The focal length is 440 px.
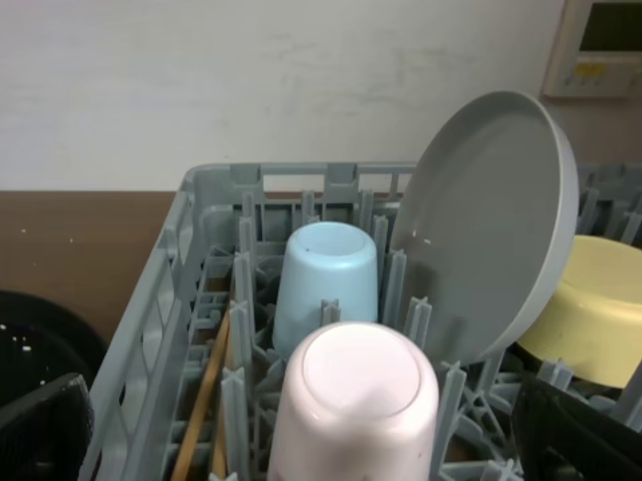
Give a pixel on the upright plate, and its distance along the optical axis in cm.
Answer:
(494,221), 29.1 cm

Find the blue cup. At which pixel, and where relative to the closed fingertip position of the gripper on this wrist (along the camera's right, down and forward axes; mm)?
[327, 274], offset (9, -14, 171)

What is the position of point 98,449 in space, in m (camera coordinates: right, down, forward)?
(-0.089, 0.084, 0.167)

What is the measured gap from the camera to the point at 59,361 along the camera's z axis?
12.54 inches

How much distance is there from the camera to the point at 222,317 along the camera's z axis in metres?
0.362

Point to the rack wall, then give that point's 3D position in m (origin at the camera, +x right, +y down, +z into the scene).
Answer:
(159,334), at (-0.098, 0.057, 0.258)

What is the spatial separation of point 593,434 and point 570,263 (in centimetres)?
29.5

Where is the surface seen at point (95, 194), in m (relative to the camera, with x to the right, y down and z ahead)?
(-0.321, -0.066, 0.598)

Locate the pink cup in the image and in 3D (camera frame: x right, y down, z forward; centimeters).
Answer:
(356, 388), at (1.2, 5.1, 15.1)

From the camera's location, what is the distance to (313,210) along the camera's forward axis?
0.433 metres

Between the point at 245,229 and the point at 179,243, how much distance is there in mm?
69

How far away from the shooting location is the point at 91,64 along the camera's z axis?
0.528m

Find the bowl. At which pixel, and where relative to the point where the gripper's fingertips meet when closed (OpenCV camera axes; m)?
(607, 307), offset (0.191, 0.009, 0.195)

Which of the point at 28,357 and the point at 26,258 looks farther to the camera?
the point at 26,258

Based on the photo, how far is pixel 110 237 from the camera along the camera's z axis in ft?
1.636

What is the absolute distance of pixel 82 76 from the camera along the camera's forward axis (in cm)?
53.4

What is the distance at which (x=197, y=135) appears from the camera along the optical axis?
583 millimetres

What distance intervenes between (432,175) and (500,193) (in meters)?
0.077

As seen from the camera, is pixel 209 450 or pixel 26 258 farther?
pixel 26 258

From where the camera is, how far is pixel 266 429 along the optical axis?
0.266 m

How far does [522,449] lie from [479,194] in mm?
243

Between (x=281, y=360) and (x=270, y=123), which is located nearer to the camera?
(x=281, y=360)
